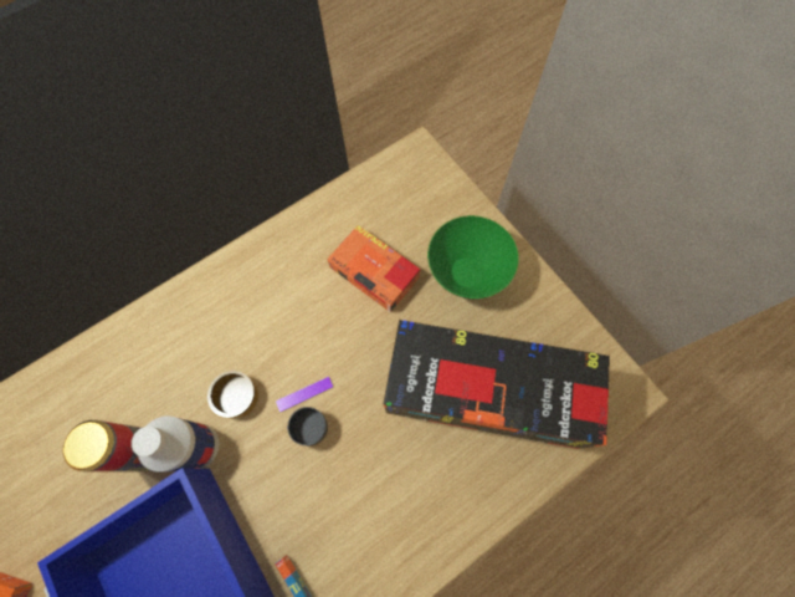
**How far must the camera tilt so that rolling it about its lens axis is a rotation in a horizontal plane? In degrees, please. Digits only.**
20

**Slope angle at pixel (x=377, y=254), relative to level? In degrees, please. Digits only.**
0

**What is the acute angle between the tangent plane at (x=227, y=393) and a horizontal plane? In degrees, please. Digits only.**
0

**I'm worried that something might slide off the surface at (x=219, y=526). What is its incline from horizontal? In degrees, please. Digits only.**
90

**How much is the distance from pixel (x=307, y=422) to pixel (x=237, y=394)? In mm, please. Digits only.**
102

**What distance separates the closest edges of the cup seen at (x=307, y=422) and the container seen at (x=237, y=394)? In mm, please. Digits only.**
57

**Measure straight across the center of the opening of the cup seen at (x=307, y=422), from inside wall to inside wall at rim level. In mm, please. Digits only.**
46

